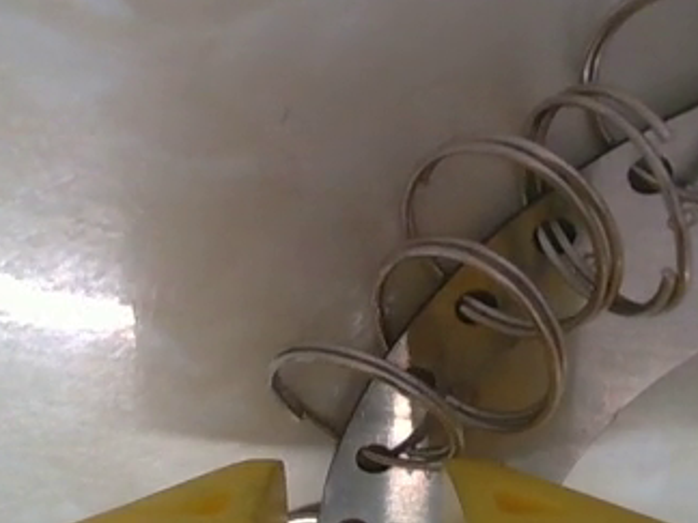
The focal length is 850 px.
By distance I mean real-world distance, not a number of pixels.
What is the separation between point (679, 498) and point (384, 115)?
0.06 metres

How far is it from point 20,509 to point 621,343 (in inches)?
3.00

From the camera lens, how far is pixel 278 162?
88 mm

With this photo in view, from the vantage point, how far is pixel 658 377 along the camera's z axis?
0.10 m

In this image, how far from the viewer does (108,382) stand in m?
0.10

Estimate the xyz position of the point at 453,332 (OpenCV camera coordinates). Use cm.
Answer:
(1.2, 0.8, 9.5)

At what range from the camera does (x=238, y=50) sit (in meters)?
0.08

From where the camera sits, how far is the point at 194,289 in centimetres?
9.5

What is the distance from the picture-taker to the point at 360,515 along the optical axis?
10.7cm

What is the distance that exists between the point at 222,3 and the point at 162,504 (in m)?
0.05

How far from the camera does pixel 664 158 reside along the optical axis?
0.287ft

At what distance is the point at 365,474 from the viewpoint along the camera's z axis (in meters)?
0.10

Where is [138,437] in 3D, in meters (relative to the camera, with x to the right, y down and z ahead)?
(-0.025, 0.021, 0.104)

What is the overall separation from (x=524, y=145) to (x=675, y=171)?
17mm

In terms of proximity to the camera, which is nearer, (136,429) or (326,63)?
(326,63)

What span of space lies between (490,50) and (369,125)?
1.4 centimetres

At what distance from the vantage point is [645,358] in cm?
10.0

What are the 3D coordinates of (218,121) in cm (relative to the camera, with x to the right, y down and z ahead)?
(-1.3, -1.4, 8.6)

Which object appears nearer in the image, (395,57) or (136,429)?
(395,57)
